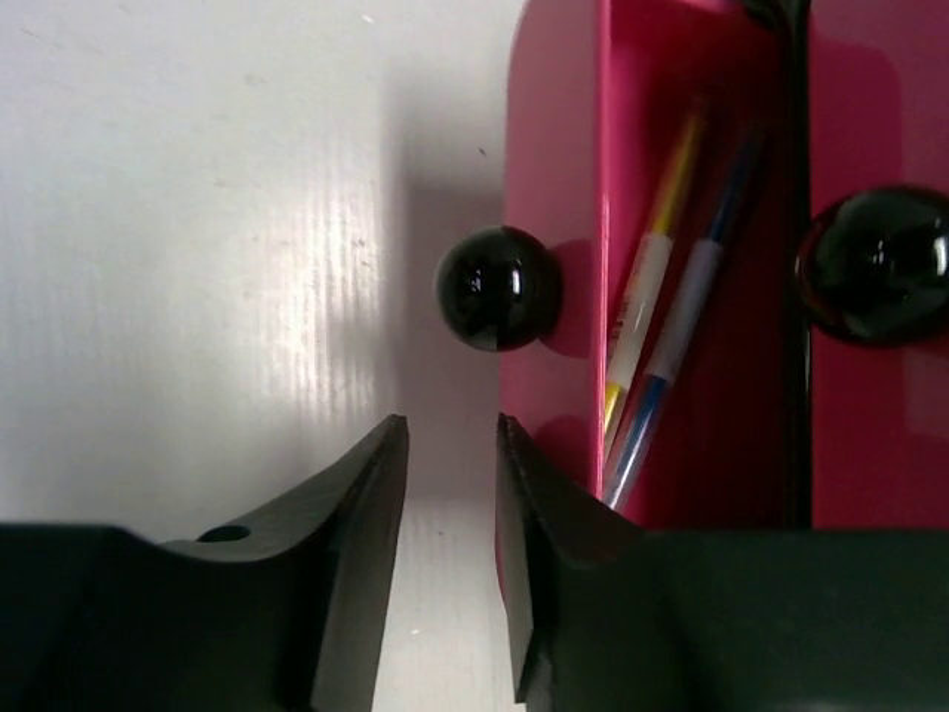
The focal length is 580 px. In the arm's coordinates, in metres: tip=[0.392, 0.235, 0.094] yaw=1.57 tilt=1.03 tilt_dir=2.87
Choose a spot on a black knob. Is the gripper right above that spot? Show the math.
Black knob: pixel (498, 278)
Spot straight below the gripper: (373, 422)
Error right in the image ≈ 0.002 m
Error up in the image ≈ 0.035 m
Image right, in the arm's axes = (cos(yaw), sin(yaw)) = (cos(1.57), sin(1.57)) = (0.001, 1.000)
Image up, in the arm's axes = (-sin(yaw), cos(yaw)) = (-1.000, 0.001)
Move = error right * image right + error up * image up = 0.002 * (0.001, 1.000) + 0.035 * (-1.000, 0.001) = (-0.035, 0.002) m
New position = tip + move = (0.392, 0.235) + (-0.035, 0.002) = (0.357, 0.237) m
Distance to move = sqrt((-0.035)^2 + 0.002^2) = 0.035 m
Lined up (within 0.02 m)? 0.035 >= 0.02, so no
